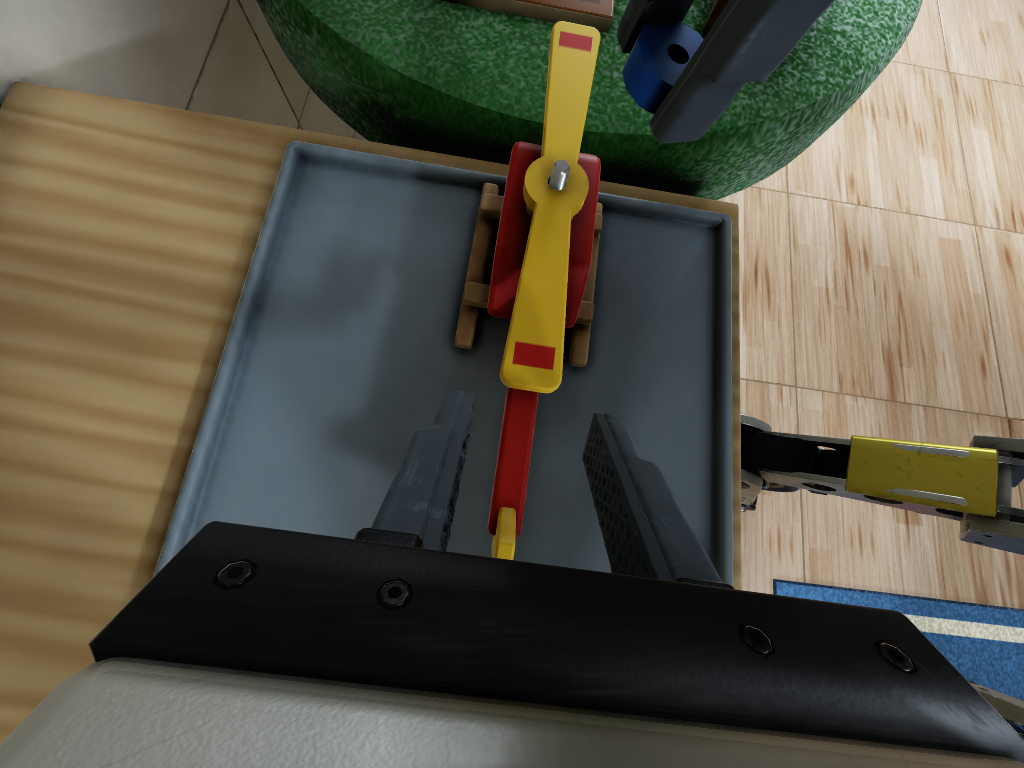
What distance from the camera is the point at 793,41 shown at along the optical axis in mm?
118

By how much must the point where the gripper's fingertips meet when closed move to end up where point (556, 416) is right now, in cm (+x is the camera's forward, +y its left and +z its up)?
(12.7, -2.4, -0.7)

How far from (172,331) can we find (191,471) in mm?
103

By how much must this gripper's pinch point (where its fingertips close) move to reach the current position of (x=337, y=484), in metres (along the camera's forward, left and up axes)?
(0.105, 0.116, -0.048)

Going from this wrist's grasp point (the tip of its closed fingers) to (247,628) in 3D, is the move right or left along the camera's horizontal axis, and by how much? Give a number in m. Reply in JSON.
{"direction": "left", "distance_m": 0.037}

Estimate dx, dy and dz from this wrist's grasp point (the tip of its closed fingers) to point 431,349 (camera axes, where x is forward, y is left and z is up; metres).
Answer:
(0.131, 0.062, 0.039)

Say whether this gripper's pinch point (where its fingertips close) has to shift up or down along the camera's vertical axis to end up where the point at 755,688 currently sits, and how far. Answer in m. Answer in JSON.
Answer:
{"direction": "down", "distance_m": 0.022}

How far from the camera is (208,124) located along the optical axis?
31.7 cm

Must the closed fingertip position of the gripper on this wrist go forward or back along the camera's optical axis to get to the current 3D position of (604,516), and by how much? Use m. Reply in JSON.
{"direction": "back", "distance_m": 0.032}

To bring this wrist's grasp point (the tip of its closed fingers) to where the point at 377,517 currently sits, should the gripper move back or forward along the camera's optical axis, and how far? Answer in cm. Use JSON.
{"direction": "back", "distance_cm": 6.8}

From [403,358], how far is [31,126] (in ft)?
1.094

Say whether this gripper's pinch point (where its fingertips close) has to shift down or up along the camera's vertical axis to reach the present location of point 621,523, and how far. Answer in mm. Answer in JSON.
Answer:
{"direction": "down", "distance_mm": 20}

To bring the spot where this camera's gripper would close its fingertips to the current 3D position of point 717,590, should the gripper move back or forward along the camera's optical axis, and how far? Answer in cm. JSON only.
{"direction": "back", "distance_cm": 8.8}

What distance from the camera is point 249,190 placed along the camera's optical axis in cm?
30.7

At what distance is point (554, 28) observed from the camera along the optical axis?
0.225 metres

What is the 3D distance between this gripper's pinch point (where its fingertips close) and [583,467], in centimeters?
13.4

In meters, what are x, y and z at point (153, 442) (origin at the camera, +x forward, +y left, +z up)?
(0.261, 0.229, -0.037)

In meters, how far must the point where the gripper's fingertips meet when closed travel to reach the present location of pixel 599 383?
0.147

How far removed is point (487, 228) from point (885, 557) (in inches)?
51.05

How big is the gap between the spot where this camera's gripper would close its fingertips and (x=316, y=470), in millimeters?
172
